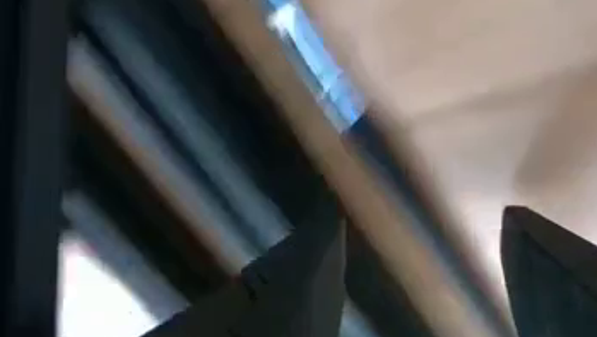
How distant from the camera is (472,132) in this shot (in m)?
0.108

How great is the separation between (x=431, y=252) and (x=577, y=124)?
5.3 centimetres

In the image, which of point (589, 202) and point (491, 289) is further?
point (491, 289)

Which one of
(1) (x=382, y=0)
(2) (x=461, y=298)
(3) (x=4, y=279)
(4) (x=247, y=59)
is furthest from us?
(2) (x=461, y=298)

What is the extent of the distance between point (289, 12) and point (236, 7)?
0.012 metres

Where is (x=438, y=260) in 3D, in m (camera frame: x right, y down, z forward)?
(0.035, 0.023, 0.137)

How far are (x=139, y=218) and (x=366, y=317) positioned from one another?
62 mm

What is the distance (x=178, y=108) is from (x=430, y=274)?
0.075 meters

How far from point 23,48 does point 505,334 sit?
0.417ft

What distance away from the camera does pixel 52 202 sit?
0.263ft

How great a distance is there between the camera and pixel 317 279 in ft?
0.279

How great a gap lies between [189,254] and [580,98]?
0.307ft

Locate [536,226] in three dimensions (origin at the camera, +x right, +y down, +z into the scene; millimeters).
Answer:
(39, 9, 87)

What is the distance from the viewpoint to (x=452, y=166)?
0.116m

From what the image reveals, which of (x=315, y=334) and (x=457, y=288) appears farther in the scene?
(x=457, y=288)

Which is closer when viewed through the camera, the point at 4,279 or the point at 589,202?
the point at 4,279

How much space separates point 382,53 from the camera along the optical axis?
0.347 ft

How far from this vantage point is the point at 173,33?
0.371 ft

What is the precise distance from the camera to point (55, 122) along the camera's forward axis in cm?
8.4

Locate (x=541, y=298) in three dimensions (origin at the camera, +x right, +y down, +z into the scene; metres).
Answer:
(0.035, 0.019, 0.078)

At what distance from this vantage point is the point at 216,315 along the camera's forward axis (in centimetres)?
6.6

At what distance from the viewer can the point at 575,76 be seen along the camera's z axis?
9.0 cm

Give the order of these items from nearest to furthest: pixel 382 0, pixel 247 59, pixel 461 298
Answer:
pixel 382 0, pixel 247 59, pixel 461 298
